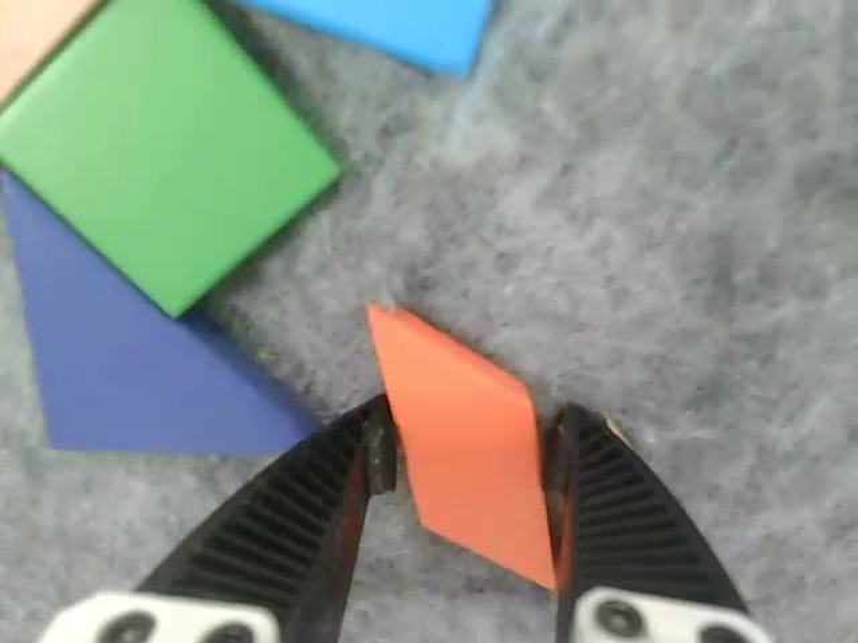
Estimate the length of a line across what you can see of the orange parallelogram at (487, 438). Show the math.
Actual size ≈ 2.6 cm
Opposite edges: (406, 460), (537, 426)
Size in pixels = sqrt((537 - 406)^2 + (460 - 426)^2) = 135 px
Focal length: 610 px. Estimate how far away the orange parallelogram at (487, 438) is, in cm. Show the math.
Distance from the camera = focal length * actual size / size in pixels = 610 * 2.6 / 135 = 11.7 cm
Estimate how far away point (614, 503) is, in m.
0.09
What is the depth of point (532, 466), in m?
0.12
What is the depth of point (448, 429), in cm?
11.6
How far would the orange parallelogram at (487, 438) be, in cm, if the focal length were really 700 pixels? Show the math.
Distance from the camera = focal length * actual size / size in pixels = 700 * 2.6 / 135 = 13.5 cm
